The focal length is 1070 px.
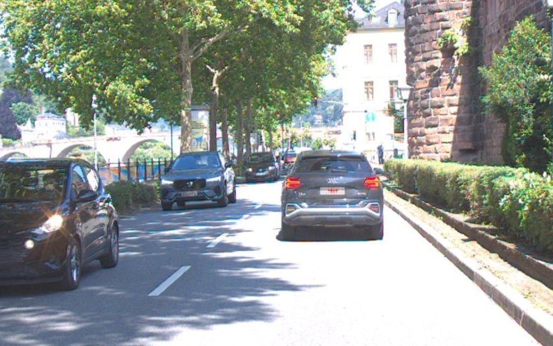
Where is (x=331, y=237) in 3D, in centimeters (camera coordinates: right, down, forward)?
(96, 108, 1888)

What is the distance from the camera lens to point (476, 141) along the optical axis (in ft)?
165

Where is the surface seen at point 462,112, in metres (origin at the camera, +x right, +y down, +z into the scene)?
(8.81, -2.72, 50.42)

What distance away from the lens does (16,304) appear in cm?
1160

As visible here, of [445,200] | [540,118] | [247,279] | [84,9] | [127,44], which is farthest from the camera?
[127,44]

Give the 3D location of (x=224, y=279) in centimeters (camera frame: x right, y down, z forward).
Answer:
(-62, 122, 1310)

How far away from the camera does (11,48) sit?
184 ft

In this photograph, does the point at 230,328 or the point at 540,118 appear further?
the point at 540,118

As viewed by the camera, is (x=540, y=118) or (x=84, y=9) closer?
(x=540, y=118)

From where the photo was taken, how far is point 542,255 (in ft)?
38.1

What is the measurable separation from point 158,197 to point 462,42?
62.7 ft

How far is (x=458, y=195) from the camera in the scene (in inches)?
796

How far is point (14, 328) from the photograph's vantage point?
9.98 metres

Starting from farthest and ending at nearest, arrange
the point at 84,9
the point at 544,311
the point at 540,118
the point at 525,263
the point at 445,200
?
the point at 84,9, the point at 540,118, the point at 445,200, the point at 525,263, the point at 544,311

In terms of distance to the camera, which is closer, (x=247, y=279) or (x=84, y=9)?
(x=247, y=279)

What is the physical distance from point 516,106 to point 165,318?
986 inches

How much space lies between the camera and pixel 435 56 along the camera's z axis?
168 feet

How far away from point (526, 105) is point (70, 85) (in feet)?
94.4

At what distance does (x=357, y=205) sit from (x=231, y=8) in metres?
39.5

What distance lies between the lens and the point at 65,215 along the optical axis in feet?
42.2

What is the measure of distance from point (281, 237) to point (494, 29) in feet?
98.4

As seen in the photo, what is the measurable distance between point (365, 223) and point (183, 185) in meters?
14.7

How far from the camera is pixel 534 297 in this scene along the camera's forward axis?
998cm
